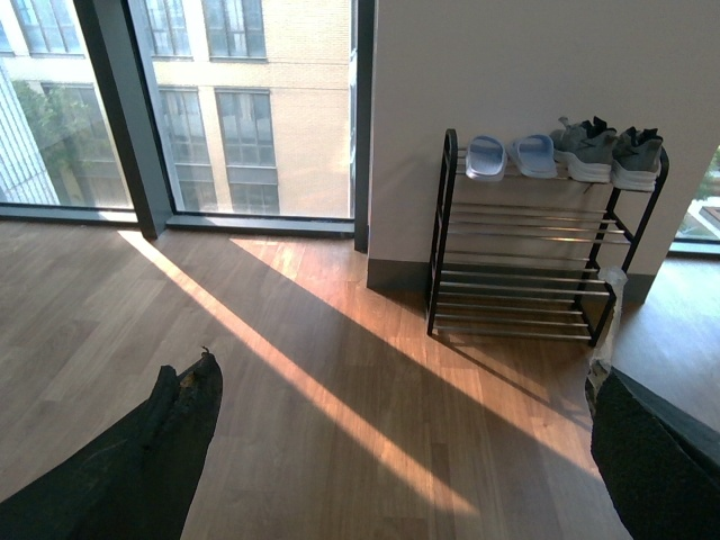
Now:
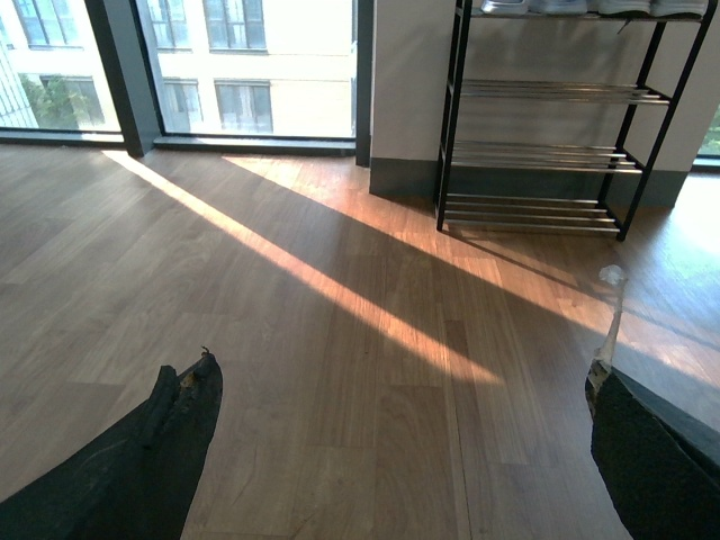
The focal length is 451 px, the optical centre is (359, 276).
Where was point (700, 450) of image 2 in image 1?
on the gripper
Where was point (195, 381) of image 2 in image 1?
on the gripper
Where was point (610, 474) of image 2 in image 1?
on the gripper
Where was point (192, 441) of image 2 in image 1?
on the gripper
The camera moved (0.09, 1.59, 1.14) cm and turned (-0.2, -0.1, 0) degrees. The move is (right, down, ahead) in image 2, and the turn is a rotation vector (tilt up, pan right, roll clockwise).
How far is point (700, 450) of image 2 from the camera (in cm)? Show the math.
Same point in image 1: it moves with the camera, so can't triangulate
Depth by eye ≈ 7.0 cm
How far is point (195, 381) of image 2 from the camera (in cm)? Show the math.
Same point in image 1: it moves with the camera, so can't triangulate
Depth by eye ≈ 8.7 cm
